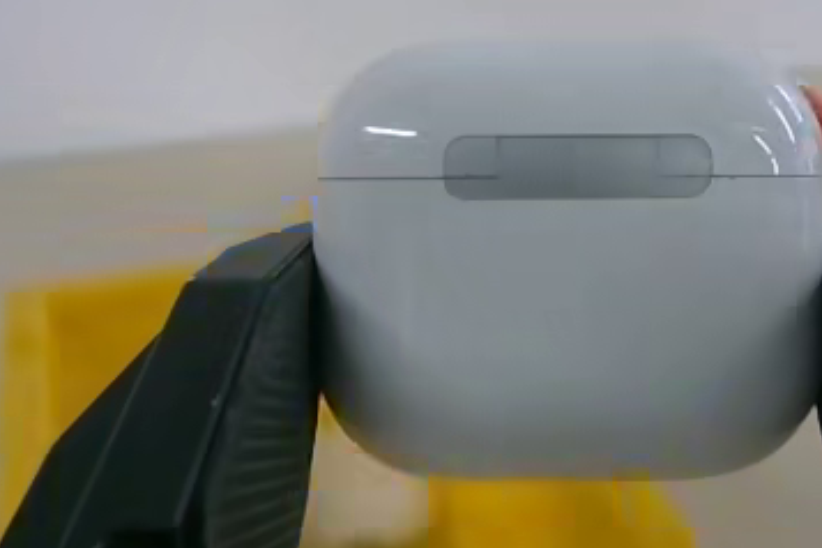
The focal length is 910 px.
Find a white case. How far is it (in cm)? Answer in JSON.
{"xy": [569, 254], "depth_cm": 8.7}
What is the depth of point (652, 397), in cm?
8.7
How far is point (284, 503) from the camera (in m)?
0.078
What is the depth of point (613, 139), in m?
0.087
